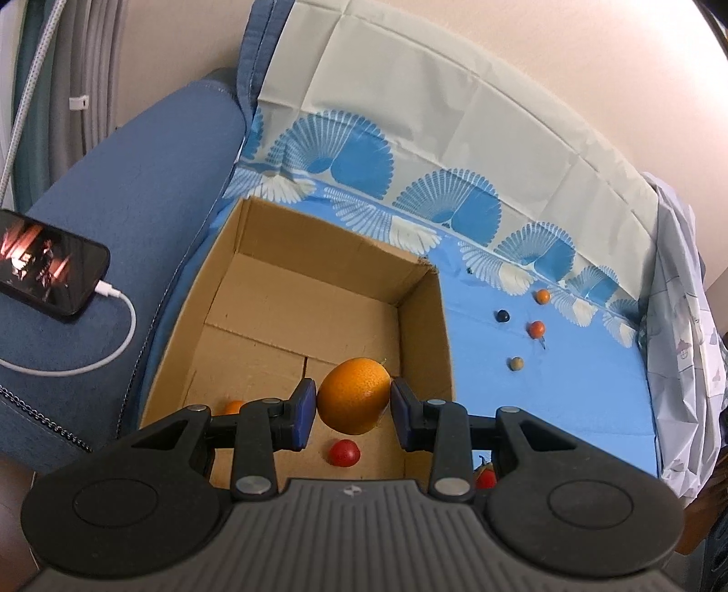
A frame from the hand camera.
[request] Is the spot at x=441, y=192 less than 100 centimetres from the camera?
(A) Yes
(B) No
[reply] (A) Yes
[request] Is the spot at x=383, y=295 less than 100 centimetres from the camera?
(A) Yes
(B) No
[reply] (A) Yes
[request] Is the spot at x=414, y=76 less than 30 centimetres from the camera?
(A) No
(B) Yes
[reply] (A) No
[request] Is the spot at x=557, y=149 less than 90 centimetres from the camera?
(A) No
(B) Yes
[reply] (B) Yes
